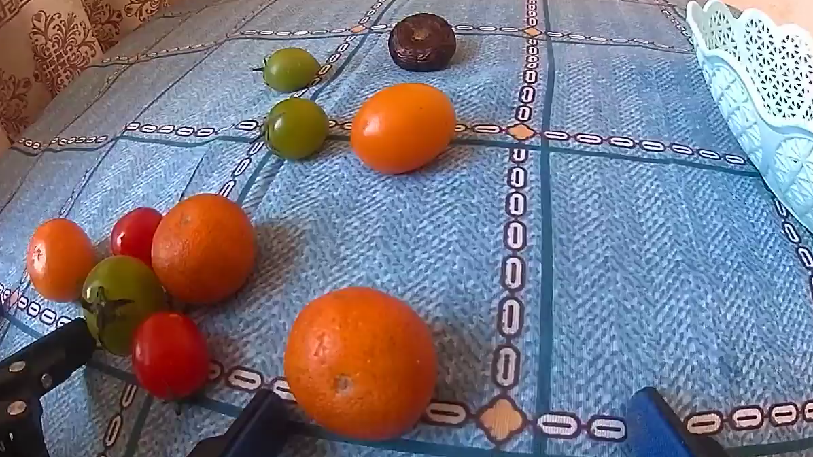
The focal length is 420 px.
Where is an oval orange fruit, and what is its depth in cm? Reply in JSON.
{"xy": [360, 364], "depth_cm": 8.9}
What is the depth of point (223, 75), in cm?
23.5
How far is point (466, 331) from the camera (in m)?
0.125
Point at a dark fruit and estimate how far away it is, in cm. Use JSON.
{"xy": [421, 41], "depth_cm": 20.9}
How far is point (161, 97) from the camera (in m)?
0.225
